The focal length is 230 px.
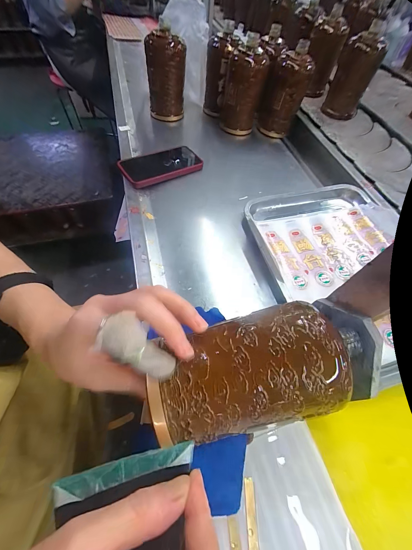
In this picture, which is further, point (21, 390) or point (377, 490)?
point (21, 390)

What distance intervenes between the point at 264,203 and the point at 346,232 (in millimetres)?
165

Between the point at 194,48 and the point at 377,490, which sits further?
the point at 194,48

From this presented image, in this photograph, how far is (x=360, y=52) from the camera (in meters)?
0.558

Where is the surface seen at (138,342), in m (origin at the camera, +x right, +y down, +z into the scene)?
(-0.046, 0.046, 0.157)

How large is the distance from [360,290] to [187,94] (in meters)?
0.710

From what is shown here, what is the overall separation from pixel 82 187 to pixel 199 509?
1186 millimetres

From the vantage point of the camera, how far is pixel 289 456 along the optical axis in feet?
0.796

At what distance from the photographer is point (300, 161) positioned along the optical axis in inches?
22.82

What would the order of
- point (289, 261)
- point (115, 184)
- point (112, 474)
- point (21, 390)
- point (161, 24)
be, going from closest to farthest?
point (112, 474) < point (21, 390) < point (289, 261) < point (161, 24) < point (115, 184)

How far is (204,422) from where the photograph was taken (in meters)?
0.161

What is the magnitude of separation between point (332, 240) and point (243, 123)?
0.412 meters

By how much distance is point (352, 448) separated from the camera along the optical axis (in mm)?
252

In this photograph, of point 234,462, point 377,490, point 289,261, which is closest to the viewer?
point 234,462

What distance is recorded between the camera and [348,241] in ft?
1.390

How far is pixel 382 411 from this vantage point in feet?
0.913

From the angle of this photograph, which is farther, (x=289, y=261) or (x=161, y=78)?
(x=161, y=78)

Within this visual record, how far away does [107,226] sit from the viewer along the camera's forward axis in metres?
1.122

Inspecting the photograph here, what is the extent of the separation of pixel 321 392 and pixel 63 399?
0.999 feet

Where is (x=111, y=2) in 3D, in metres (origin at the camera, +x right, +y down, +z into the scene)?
(-0.433, -1.252, 1.052)

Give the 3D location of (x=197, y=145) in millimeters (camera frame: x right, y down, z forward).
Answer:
(-25, -365, 647)

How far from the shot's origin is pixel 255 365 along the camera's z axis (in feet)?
0.541

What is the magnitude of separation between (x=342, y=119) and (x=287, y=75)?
235 mm
